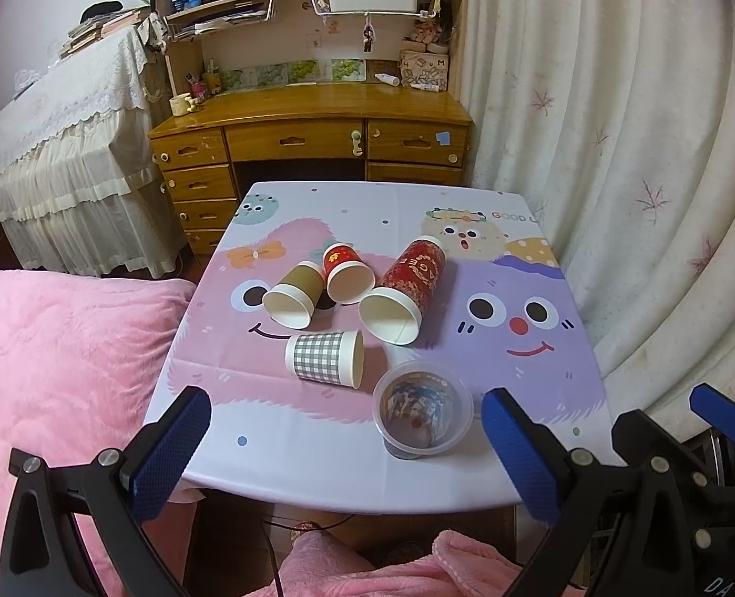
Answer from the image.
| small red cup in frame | Y |
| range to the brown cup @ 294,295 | 52 cm |
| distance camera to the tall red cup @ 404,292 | 50 cm |
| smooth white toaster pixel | Can't see any smooth white toaster |
